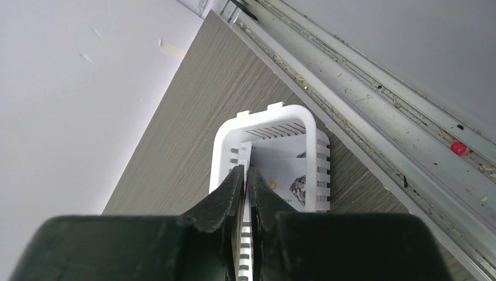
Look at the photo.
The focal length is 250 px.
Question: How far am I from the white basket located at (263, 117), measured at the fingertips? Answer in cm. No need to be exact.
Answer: 6

